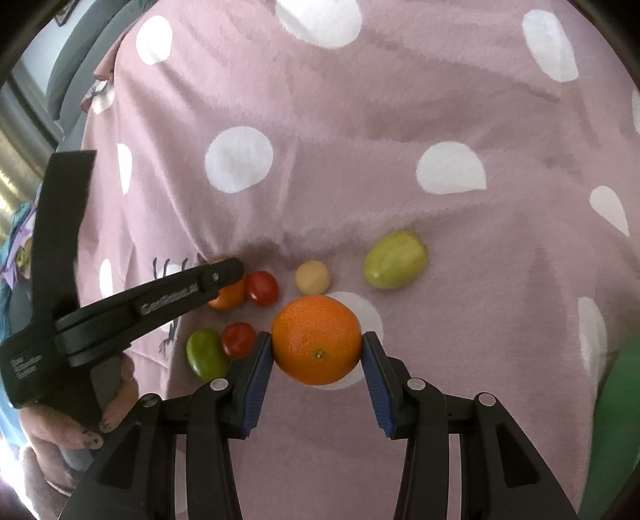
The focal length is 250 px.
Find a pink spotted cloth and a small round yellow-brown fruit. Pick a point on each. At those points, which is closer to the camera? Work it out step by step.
Pink spotted cloth: pixel (283, 134), depth ≈ 20.4 cm
Small round yellow-brown fruit: pixel (312, 275), depth ≈ 17.4 cm
Depths: 17.4 < 20.4
Closer to the camera: small round yellow-brown fruit
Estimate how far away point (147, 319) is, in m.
0.08
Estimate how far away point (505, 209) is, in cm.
13.3
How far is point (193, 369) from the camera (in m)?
0.16
